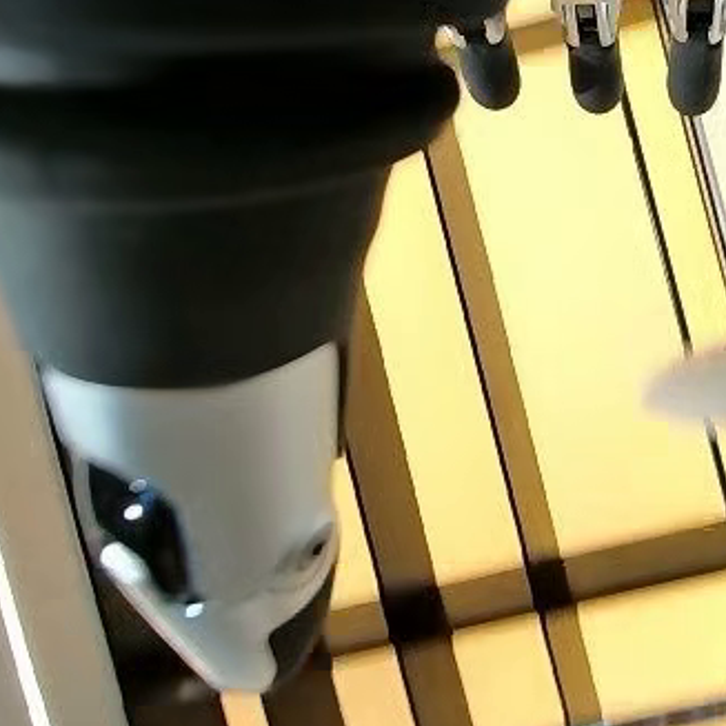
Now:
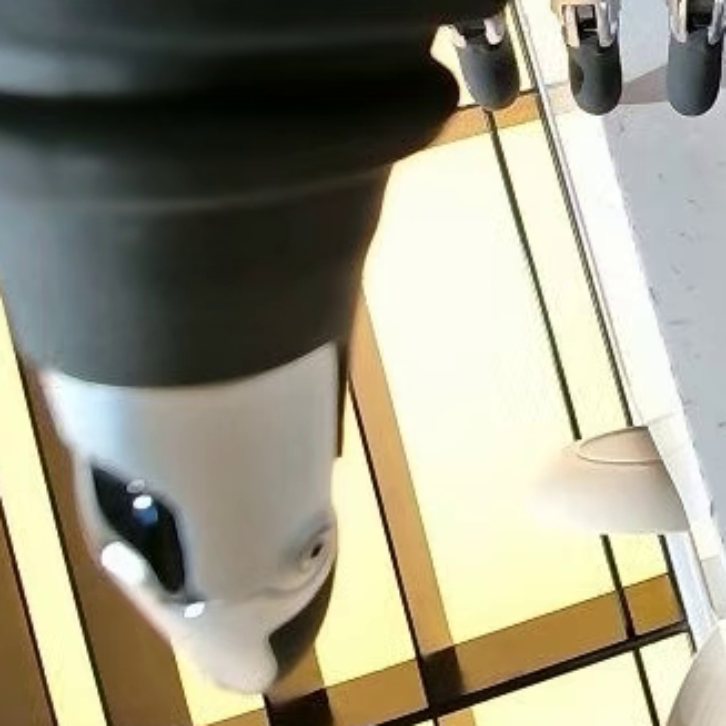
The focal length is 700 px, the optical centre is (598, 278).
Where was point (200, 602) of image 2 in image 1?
on the gripper
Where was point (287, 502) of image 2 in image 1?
on the gripper
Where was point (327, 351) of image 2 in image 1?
on the gripper
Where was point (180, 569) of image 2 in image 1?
on the gripper
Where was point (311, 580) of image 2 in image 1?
on the gripper
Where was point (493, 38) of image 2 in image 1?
on the gripper
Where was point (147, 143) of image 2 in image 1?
on the gripper
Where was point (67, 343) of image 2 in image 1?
on the gripper
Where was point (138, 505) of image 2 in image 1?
on the gripper
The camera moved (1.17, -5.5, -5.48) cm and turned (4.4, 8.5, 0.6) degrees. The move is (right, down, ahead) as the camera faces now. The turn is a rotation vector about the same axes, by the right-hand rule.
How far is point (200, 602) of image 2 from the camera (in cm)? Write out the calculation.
Match in image 1: it moves with the camera, so can't triangulate
Depth by eye ≈ 7.5 cm
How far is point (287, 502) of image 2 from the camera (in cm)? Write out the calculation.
Match in image 1: it moves with the camera, so can't triangulate
Depth by eye ≈ 7.5 cm
